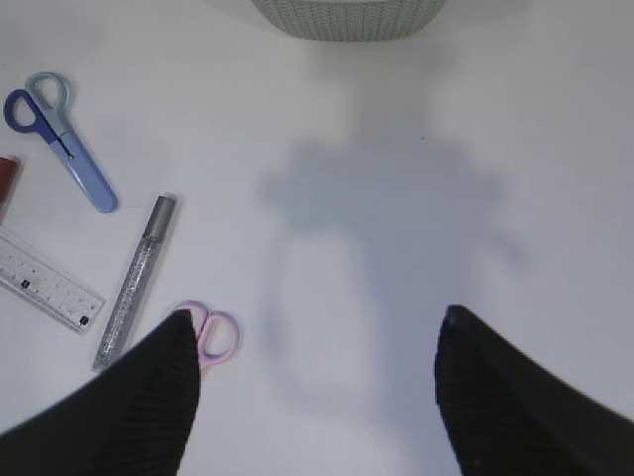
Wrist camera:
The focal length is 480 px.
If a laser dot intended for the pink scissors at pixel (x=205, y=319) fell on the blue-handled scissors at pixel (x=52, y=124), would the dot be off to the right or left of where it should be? left
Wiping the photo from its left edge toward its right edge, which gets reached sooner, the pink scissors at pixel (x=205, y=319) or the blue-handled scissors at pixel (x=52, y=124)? the blue-handled scissors
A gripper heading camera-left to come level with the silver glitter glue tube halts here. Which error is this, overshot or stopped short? stopped short
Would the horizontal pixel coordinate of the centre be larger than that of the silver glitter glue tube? yes
